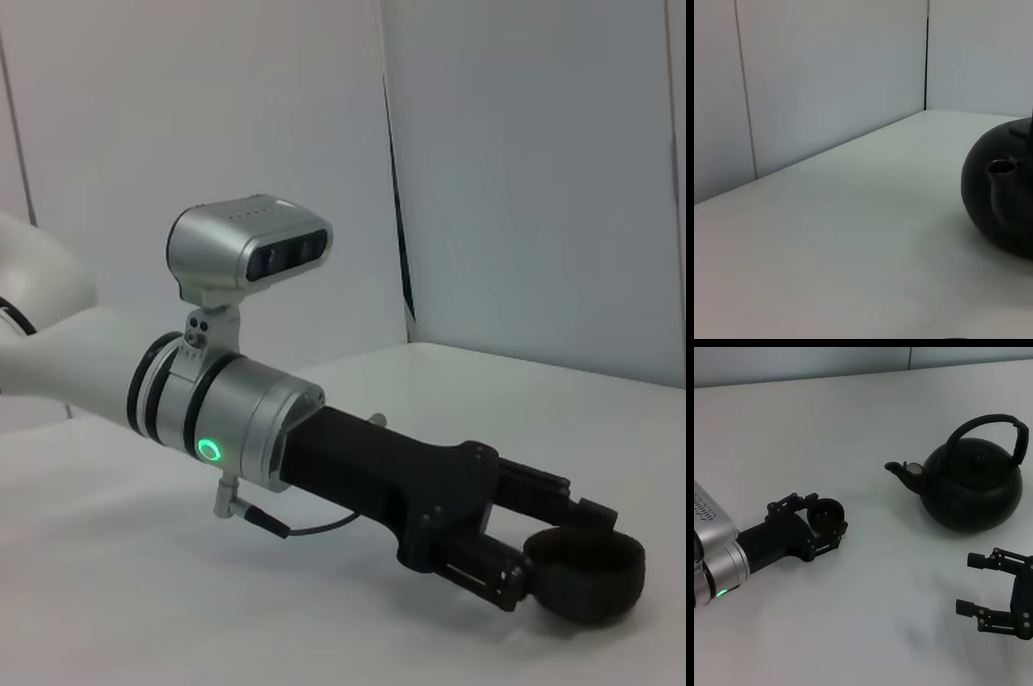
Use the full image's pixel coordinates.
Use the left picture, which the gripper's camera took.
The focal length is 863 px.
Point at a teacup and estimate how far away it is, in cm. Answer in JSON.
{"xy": [582, 574], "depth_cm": 36.4}
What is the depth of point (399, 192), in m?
1.002
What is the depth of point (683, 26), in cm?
63.9
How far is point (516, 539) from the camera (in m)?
0.474
